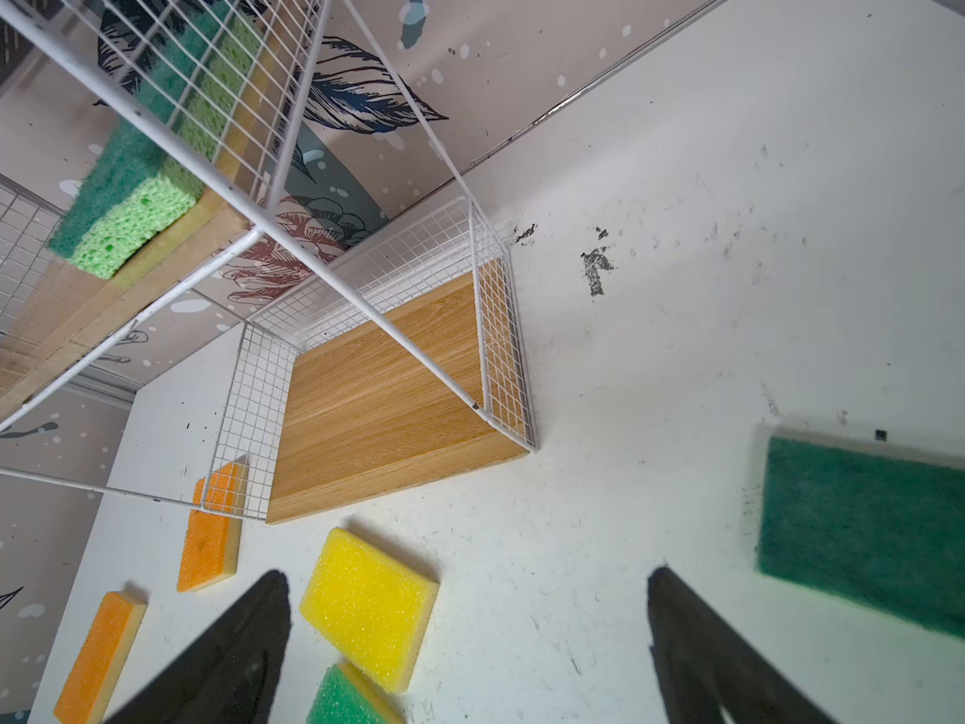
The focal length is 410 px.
side offset the dark green sponge near (917, 539): 20.5 cm to the right
side offset the yellow sponge near (367, 604): 7.5 cm to the left
